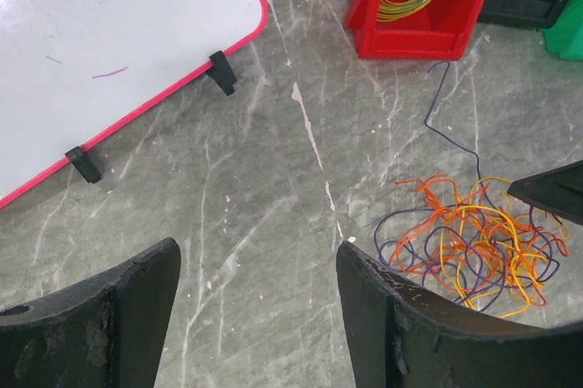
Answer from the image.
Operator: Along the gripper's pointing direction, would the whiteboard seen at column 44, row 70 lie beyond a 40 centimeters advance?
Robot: No.
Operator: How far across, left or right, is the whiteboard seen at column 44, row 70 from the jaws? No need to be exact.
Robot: 17 centimeters left.
